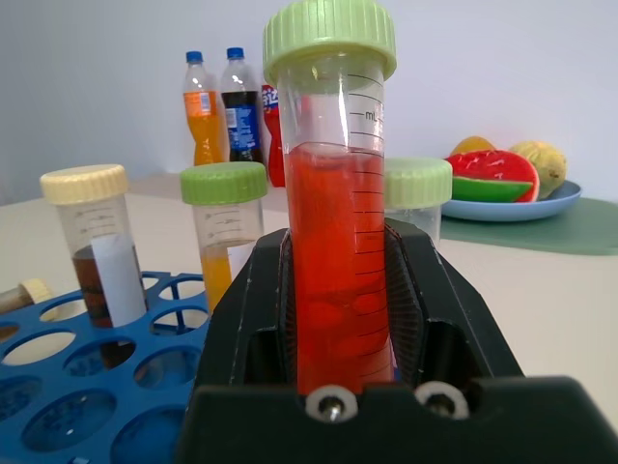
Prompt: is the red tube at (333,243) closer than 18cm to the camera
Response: Yes.

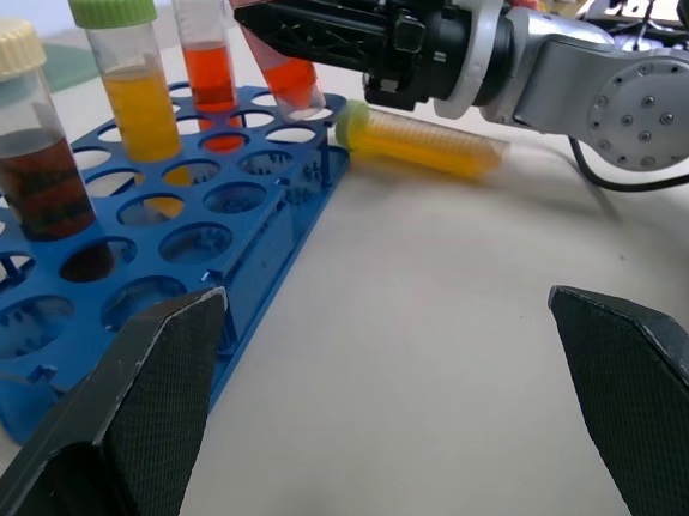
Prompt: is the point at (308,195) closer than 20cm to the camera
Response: No.

